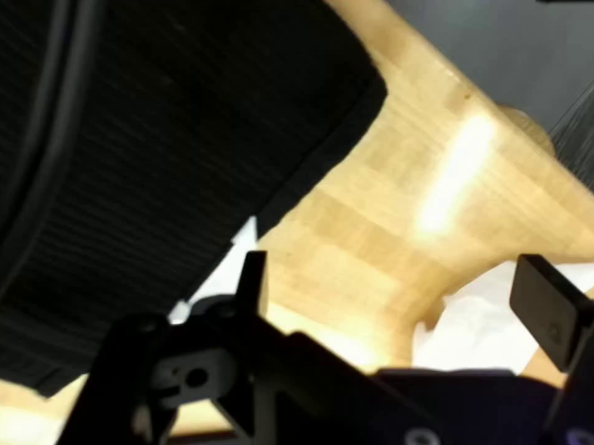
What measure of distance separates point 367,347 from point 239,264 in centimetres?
12.6

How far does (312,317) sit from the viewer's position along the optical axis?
304 millimetres

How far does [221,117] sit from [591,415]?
0.19 meters

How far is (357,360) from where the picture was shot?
33.1cm

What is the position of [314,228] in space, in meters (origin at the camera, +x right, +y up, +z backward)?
(0.010, -0.004, -0.276)

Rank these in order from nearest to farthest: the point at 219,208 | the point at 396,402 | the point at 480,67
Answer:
the point at 396,402 < the point at 219,208 < the point at 480,67

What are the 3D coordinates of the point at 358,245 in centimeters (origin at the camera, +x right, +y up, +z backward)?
(3.9, -1.4, -28.9)

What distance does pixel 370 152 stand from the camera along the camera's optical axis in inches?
10.42

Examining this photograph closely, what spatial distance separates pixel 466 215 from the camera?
301 mm

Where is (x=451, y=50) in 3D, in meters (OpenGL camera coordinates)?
(0.463, 0.515, -1.343)

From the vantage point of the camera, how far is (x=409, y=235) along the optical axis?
0.30 metres

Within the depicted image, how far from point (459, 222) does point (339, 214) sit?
0.09m

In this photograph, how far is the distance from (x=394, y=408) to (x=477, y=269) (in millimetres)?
273

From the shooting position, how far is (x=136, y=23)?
0.20 m

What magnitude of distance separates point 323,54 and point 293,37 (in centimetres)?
1.7

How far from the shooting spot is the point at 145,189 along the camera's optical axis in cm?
22.7

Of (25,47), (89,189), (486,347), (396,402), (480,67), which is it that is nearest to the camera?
(396,402)

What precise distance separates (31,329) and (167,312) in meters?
0.07

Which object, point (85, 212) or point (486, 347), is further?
point (486, 347)

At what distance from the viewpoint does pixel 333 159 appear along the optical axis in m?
0.25

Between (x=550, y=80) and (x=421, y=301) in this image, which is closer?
(x=421, y=301)

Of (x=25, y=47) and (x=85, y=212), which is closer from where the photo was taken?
(x=25, y=47)

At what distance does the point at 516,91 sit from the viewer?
58.29 inches
